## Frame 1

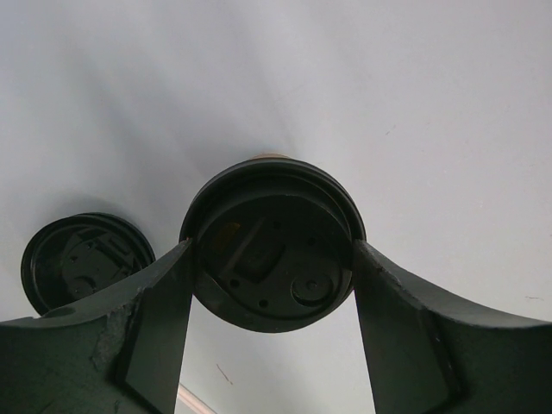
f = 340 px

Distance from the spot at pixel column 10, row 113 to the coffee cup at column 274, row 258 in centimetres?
My estimate is 22.0 cm.
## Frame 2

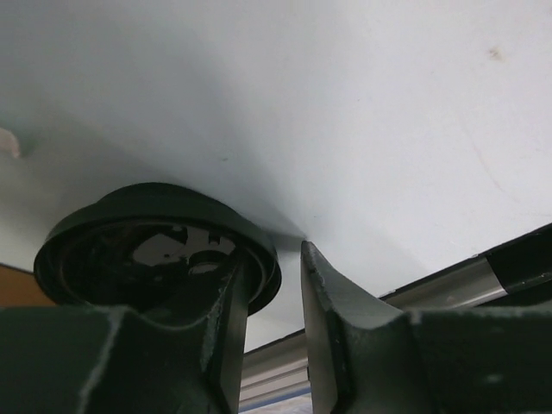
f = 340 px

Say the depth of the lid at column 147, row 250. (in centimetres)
13.3 cm or so.
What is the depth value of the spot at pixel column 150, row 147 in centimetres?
About 10.8 cm.
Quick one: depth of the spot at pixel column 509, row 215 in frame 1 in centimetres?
Approximately 25.3 cm.
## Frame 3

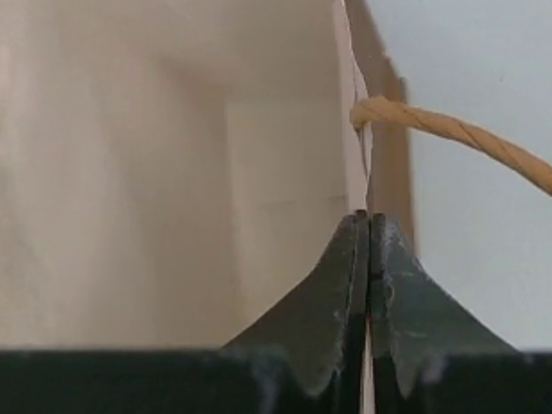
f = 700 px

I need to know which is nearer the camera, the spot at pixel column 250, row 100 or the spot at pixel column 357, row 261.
the spot at pixel column 357, row 261
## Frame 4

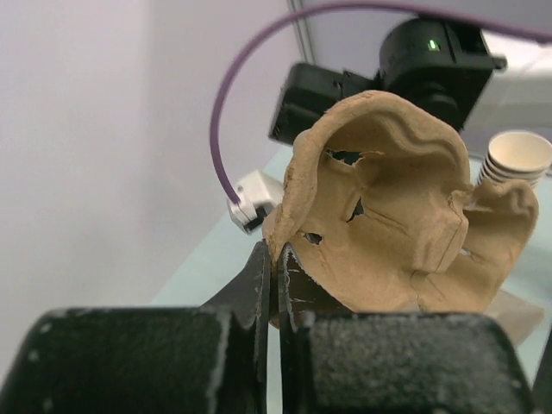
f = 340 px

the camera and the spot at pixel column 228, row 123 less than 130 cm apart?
Yes.
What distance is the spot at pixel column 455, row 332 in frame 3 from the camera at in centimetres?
Maybe 8.4 cm.
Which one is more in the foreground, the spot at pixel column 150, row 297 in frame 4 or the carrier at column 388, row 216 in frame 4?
The carrier at column 388, row 216 in frame 4 is the nearer one.
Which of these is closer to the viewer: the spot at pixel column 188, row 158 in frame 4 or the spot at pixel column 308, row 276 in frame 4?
The spot at pixel column 308, row 276 in frame 4 is in front.
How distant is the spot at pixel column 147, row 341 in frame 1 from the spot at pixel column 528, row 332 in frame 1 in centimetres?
approx 8.5 cm
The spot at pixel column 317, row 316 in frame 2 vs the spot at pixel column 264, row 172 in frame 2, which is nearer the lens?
The spot at pixel column 317, row 316 in frame 2, it seems.
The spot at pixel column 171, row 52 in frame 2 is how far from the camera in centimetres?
8.7 cm or so.
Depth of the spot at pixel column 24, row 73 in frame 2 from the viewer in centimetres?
The camera is 8.9 cm from the spot at pixel column 24, row 73 in frame 2.
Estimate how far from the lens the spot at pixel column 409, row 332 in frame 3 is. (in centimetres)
Somewhere near 8.4 cm.
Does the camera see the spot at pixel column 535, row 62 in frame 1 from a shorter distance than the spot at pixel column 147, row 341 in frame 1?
No.
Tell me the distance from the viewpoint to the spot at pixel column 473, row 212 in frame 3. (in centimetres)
Roughly 39.6 cm.
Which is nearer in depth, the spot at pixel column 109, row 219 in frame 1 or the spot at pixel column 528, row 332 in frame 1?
Closer: the spot at pixel column 528, row 332 in frame 1
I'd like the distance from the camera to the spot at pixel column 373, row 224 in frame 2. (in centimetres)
That's 14.1 cm.
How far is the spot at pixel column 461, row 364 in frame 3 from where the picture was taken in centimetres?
Approximately 3.4 cm.
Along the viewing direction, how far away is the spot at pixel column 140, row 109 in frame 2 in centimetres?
I'd say 9.8 cm.
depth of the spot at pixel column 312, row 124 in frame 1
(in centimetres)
Maybe 23.4 cm.
